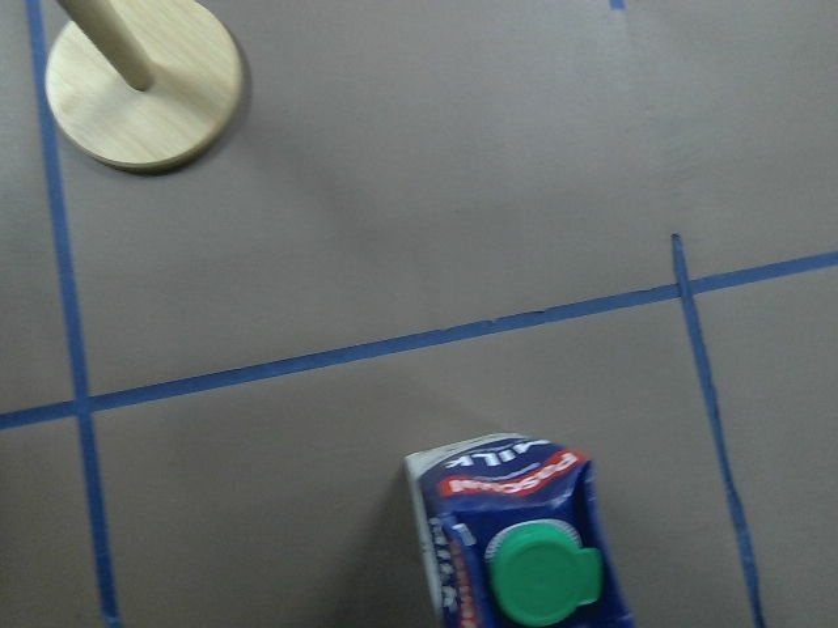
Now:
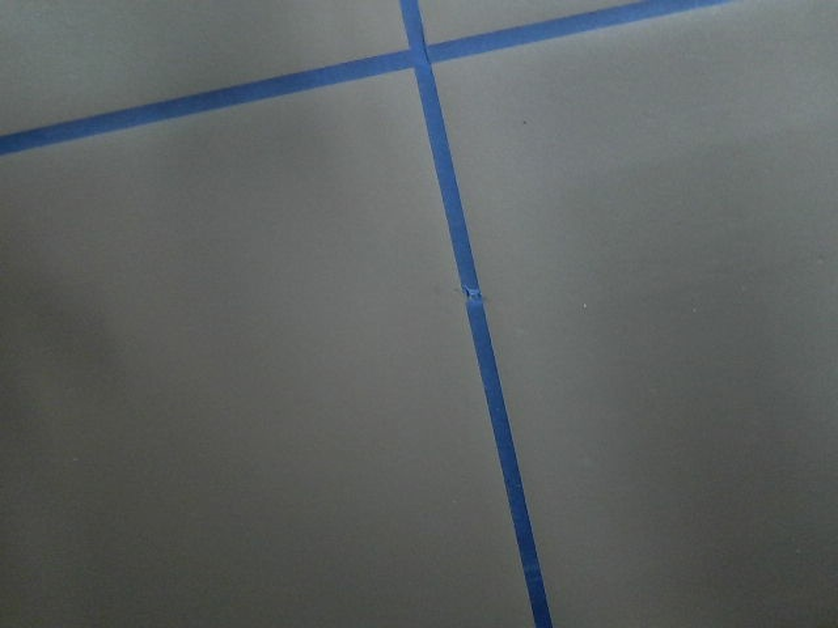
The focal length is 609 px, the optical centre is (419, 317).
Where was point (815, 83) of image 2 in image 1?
[441, 428]
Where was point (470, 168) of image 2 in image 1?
[124, 503]
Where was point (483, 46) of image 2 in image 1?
[143, 397]
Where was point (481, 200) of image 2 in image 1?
[131, 532]
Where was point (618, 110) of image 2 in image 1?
[261, 452]
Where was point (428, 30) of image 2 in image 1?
[95, 383]
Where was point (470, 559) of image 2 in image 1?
out of view
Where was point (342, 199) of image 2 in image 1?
[5, 530]
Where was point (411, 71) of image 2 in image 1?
[73, 418]
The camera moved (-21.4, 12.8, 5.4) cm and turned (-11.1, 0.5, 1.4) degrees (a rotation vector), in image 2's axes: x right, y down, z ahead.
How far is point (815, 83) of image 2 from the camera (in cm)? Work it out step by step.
In image 1: (441, 428)
Lens distortion: small
Without the rotation = (441, 428) rotated by (11.1, -0.5, -1.4) degrees = (437, 308)
Parallax in x = 437 − 815 = -378 px
Pixels from centre = 437 − 419 = 18 px
Depth = (focal length × move right − pixels from centre × move ahead) / parallax = (609 × (-21.4) − 18 × 5.4) / (-378) = (-13032.6 − 97.2) / (-378) = -13129.8 / (-378) = 34.7 cm
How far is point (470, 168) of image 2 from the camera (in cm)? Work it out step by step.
In image 1: (124, 503)
Lens distortion: small
Without the rotation = (124, 503) rotated by (11.1, -0.5, -1.4) degrees = (132, 387)
Parallax in x = 132 − 470 = -338 px
Pixels from centre = 132 − 419 = -287 px
Depth = (focal length × move right − pixels from centre × move ahead) / parallax = (609 × (-21.4) − (-287) × 5.4) / (-338) = (-13032.6 − (-1549.8)) / (-338) = -11482.8 / (-338) = 34.0 cm
